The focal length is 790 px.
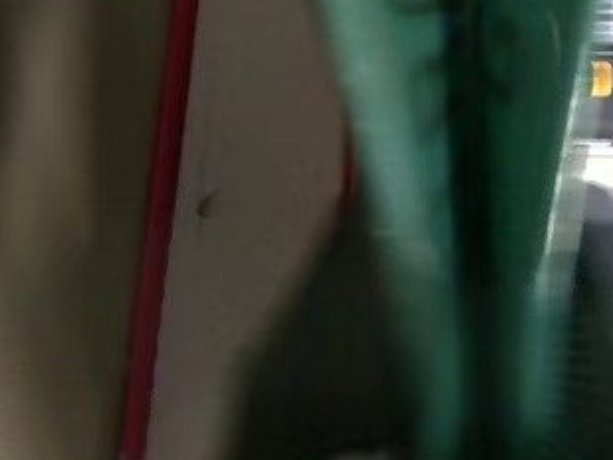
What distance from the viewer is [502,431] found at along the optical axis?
6.7 centimetres

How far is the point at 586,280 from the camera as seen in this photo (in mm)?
66

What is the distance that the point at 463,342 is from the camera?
0.07 meters

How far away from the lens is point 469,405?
0.222 ft

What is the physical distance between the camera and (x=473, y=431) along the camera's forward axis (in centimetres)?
6.8
